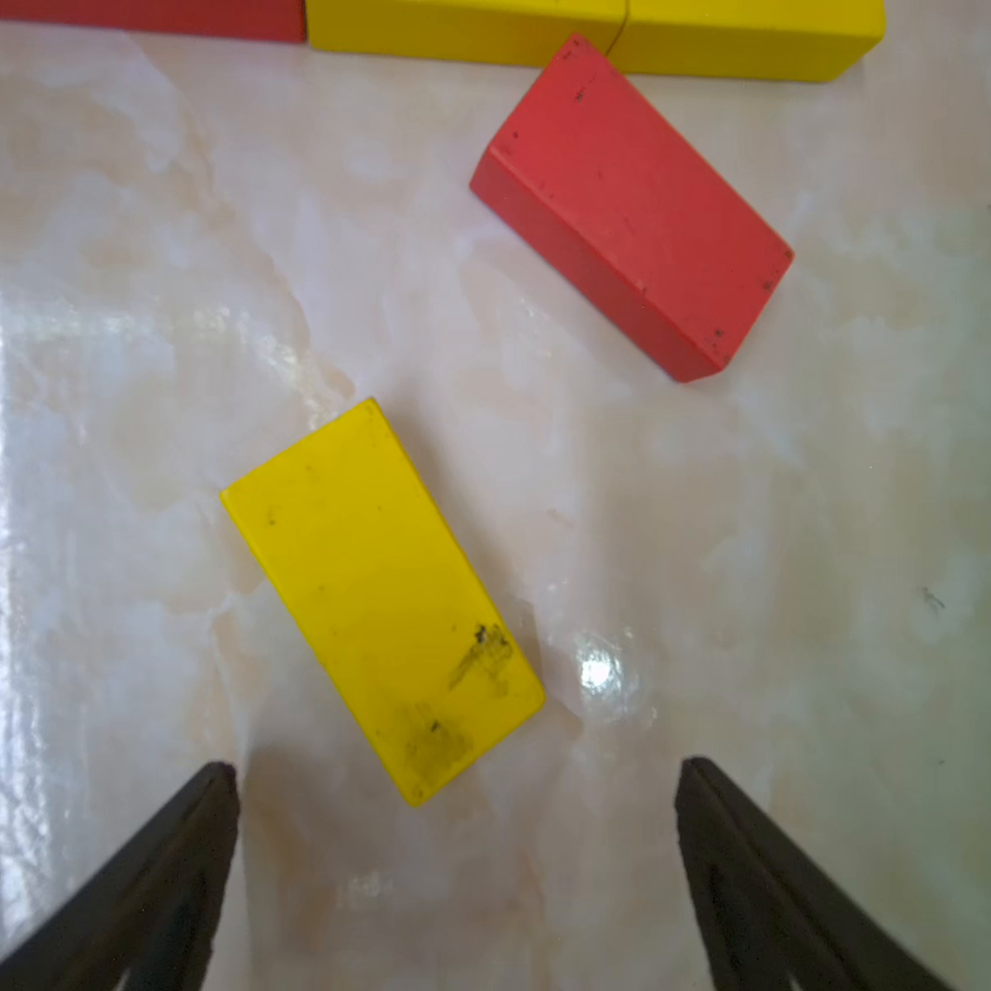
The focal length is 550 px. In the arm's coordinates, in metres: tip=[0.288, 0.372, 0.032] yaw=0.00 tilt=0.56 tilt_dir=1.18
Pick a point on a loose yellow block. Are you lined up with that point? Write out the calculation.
Loose yellow block: at (384, 592)
Where the gripper would land: (453, 794)
Error right in the image ≈ -0.013 m
Error up in the image ≈ 0.033 m
Image right, in the arm's axes = (cos(yaw), sin(yaw)) = (cos(0.00), sin(0.00)) = (1.000, 0.000)
Image up, in the arm's axes = (-sin(yaw), cos(yaw)) = (0.000, 1.000)
Move = error right · image right + error up · image up = -0.013 · (1.000, 0.000) + 0.033 · (0.000, 1.000) = (-0.013, 0.033) m
Goal = tip + move = (0.288, 0.372) + (-0.013, 0.033) = (0.275, 0.405) m
Length of the move = √((-0.013)² + 0.033²) = 0.035 m
Lined up (within 0.02 m)? 0.035 ≥ 0.02, so no
